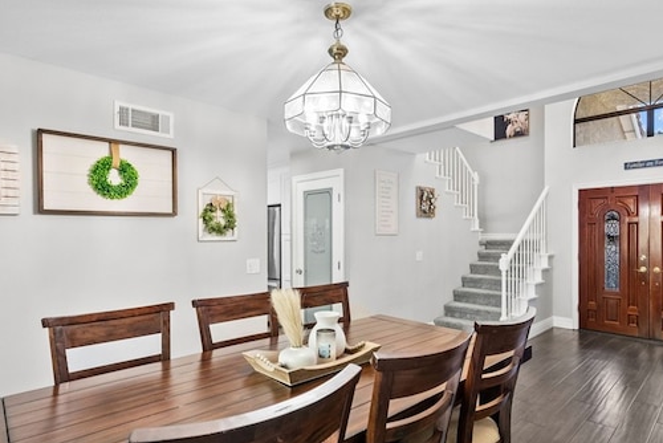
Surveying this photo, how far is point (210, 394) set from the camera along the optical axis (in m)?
1.46

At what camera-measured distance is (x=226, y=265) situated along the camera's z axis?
3.44 metres

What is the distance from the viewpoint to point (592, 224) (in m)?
5.42

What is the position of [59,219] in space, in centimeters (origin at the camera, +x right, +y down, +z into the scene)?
(-178, -1, 261)

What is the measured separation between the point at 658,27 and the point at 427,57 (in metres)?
1.20

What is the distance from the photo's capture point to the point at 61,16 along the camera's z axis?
6.68ft

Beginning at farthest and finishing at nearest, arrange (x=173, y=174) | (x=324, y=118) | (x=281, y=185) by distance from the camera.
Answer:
(x=281, y=185)
(x=173, y=174)
(x=324, y=118)

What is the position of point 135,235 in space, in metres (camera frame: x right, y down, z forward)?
(-1.44, 0.11, 2.93)

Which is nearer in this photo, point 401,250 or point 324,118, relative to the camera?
point 324,118

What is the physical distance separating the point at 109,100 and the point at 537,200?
5649 millimetres

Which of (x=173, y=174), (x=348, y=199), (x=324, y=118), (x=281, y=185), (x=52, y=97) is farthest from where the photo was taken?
(x=281, y=185)

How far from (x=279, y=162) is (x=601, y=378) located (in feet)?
15.3

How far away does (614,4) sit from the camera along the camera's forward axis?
1.87 meters

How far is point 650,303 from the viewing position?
492cm

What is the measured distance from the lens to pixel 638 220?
502cm

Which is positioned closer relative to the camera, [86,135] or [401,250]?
[86,135]

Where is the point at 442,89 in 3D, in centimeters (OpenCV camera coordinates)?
(83, -99, 294)

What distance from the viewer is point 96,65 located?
8.57 feet

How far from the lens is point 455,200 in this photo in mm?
5812

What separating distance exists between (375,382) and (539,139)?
257 inches

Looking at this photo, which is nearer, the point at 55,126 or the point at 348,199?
the point at 55,126

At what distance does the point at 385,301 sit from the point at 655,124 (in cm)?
413

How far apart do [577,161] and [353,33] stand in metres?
4.79
